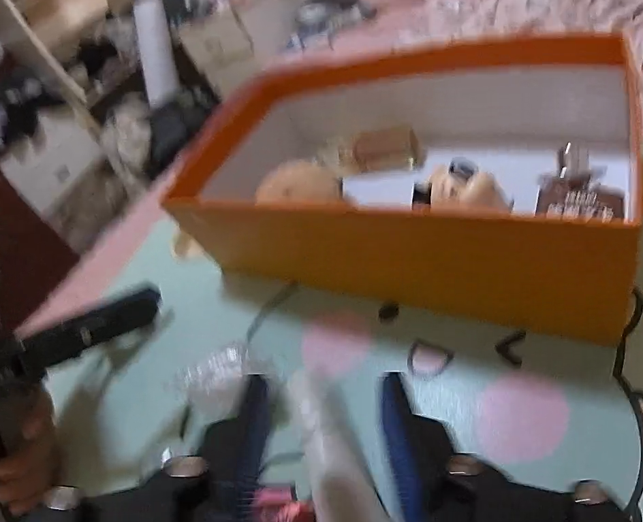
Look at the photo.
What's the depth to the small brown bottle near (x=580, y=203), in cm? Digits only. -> 14.4
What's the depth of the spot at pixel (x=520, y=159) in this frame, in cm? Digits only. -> 20.6
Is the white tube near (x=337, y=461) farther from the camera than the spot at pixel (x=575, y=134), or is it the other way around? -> spot at pixel (x=575, y=134)
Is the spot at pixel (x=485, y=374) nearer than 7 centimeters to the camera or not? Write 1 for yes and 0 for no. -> 0
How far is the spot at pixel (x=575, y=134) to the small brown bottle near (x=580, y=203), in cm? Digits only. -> 7.3
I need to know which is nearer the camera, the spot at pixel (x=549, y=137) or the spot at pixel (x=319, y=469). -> spot at pixel (x=319, y=469)
